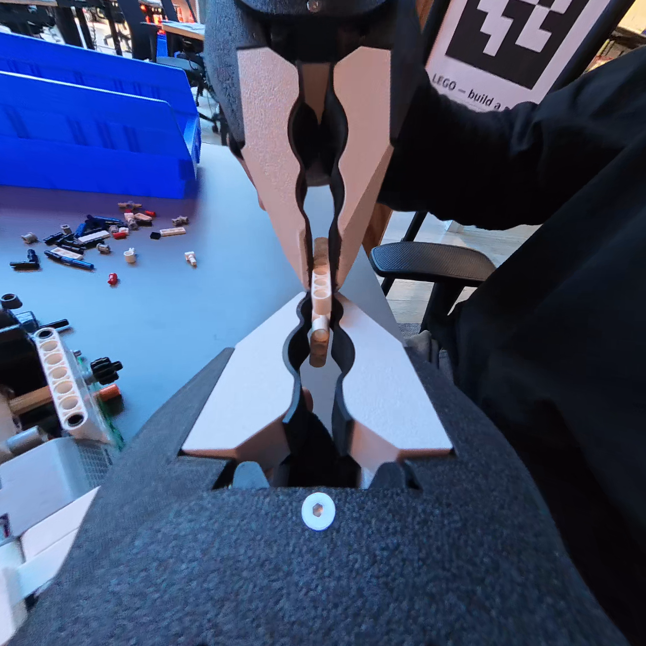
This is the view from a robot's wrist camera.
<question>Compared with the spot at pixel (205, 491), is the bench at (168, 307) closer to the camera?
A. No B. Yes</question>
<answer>A. No</answer>
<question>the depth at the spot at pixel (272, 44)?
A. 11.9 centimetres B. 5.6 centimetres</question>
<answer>A. 11.9 centimetres</answer>
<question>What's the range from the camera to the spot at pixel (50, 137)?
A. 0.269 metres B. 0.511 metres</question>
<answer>A. 0.269 metres</answer>
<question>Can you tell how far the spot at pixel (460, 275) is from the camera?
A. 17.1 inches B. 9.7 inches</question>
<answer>A. 17.1 inches</answer>
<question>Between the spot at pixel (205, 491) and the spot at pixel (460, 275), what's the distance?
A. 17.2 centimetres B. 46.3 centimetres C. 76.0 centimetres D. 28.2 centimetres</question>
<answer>B. 46.3 centimetres</answer>
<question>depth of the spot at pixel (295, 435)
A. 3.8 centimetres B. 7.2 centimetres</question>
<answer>B. 7.2 centimetres</answer>
